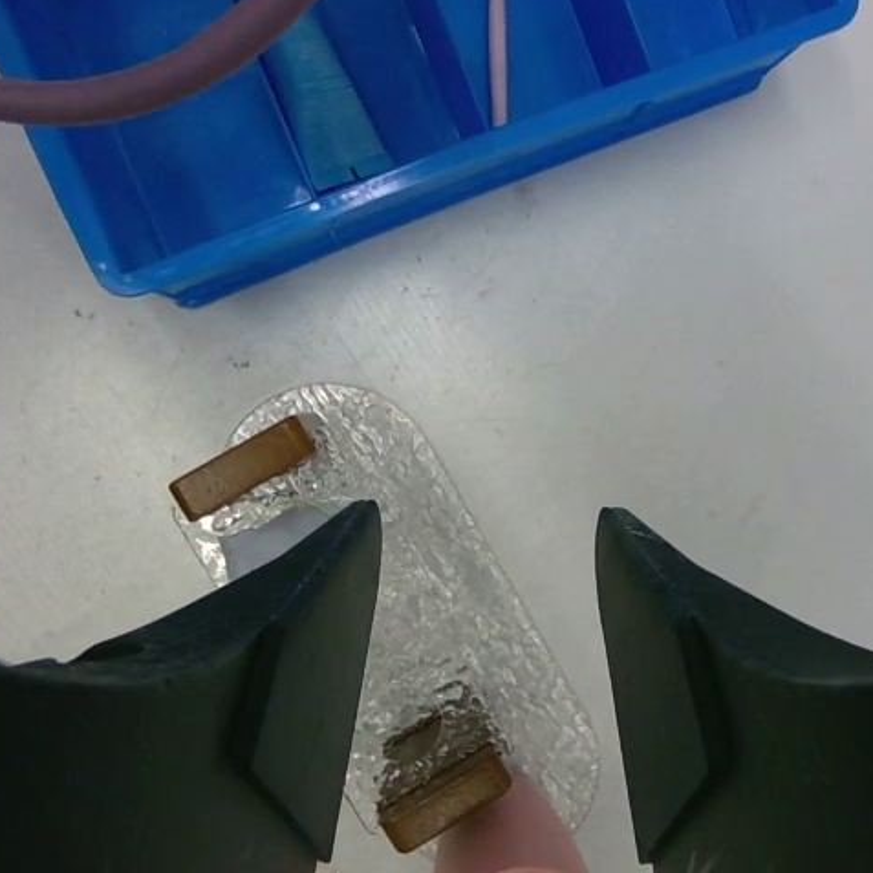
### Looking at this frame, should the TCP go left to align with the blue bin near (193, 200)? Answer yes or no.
Yes

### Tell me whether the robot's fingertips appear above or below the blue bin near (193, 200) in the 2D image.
Below

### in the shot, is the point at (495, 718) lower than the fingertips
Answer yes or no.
Yes

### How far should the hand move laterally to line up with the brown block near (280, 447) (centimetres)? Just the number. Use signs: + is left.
+8.7

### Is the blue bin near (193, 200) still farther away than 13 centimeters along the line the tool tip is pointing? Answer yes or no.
Yes

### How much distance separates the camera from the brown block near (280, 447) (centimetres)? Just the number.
29.6

